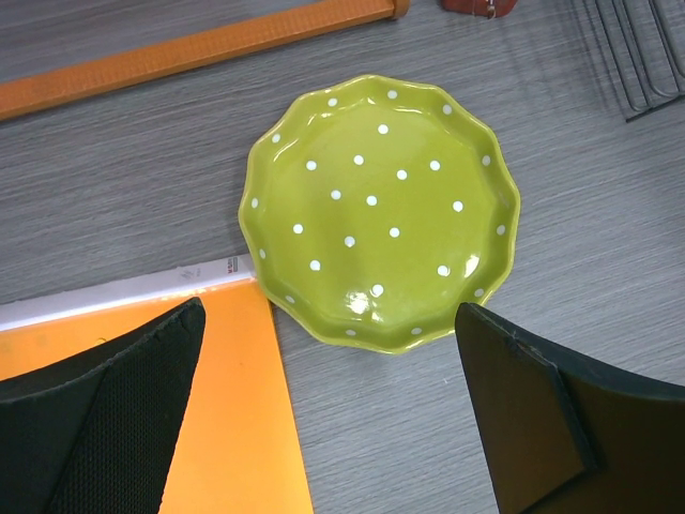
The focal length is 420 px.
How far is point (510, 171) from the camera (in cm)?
32.3
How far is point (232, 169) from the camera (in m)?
0.309
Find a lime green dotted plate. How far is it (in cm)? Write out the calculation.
Location: (380, 214)
Endpoints: (330, 88), (430, 341)
Size in the image = sqrt((430 - 330)^2 + (341 - 88)^2) = 272 px
Physical size: about 19.1 cm
Distance = focal length * physical size / size in the image = 420 * 19.1 / 272 = 29.5 cm
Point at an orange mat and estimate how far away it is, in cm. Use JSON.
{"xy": [241, 429], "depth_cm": 28.2}
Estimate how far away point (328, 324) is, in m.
0.286
